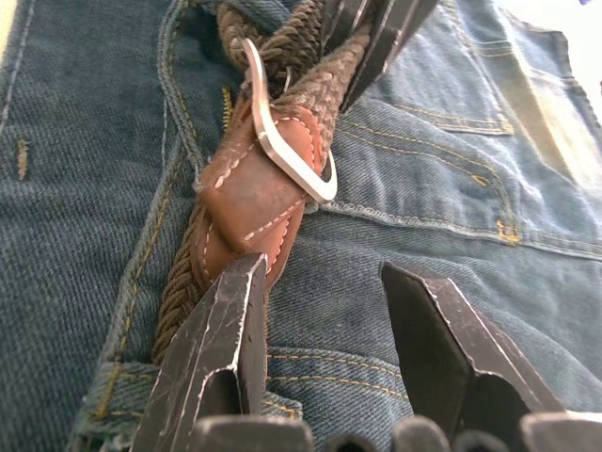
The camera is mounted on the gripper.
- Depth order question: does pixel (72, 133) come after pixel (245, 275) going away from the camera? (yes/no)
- yes
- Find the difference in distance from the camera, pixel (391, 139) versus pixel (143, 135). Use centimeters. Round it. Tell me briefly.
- Compared with pixel (143, 135), pixel (391, 139) is farther from the lens by 5 centimeters.
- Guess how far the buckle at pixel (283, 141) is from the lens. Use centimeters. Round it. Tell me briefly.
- The camera sees the buckle at pixel (283, 141) at a depth of 10 centimeters.
